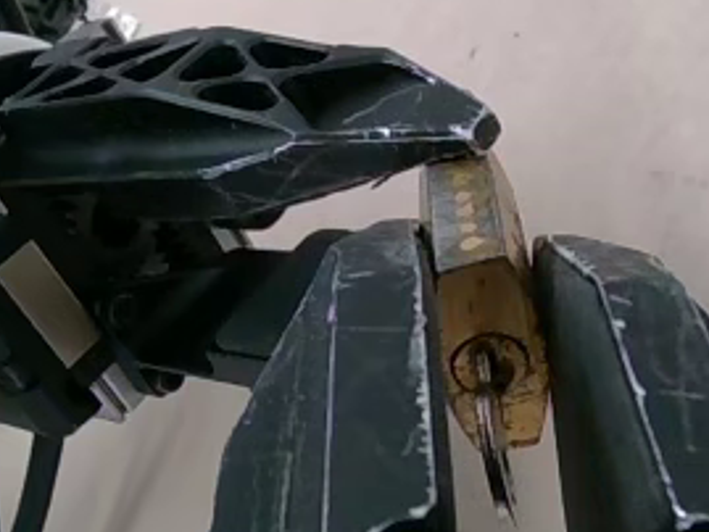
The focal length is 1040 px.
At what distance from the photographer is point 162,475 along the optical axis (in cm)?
27.8

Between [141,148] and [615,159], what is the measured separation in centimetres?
9.6

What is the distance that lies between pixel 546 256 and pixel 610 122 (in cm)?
11.0

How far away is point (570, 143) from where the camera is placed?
8.21 inches

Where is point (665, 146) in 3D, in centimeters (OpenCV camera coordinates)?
(5.7, -2.2, 18.7)

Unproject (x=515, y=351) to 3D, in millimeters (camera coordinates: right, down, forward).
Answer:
(15, 8, 100)

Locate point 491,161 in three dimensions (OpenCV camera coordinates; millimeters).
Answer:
(16, -12, 123)

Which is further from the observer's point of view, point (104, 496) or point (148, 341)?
point (104, 496)

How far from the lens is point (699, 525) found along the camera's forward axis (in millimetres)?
62

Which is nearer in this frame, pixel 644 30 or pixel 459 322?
pixel 459 322

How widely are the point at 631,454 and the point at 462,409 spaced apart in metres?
0.03

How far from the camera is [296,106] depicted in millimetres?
126

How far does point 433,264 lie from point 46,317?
0.262 feet

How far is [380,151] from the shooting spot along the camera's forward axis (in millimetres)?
116

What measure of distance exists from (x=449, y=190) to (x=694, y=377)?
4.9 centimetres

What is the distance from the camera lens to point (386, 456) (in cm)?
6.5

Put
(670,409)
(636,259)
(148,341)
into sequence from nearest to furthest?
(670,409) → (636,259) → (148,341)

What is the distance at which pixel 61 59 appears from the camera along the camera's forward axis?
0.17 m

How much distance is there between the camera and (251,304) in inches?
6.71

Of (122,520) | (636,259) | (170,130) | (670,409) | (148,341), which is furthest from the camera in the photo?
(122,520)

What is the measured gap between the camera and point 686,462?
0.07 m

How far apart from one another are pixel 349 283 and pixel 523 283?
0.02 meters

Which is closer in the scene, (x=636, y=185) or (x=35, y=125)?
(x=35, y=125)
